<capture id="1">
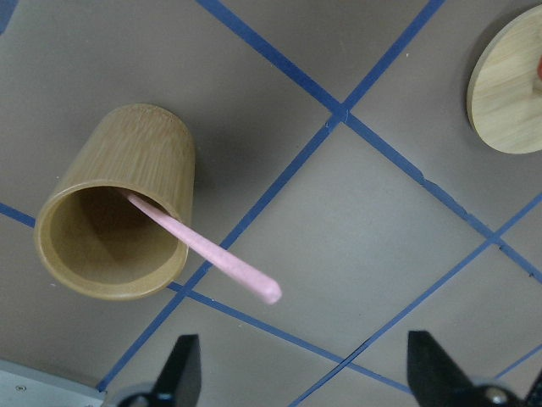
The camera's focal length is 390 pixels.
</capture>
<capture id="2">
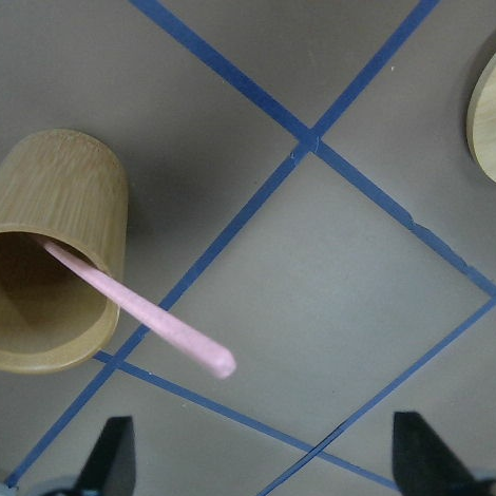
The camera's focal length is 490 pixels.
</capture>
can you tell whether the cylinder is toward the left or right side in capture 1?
left
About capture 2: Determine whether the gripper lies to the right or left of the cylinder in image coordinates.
right
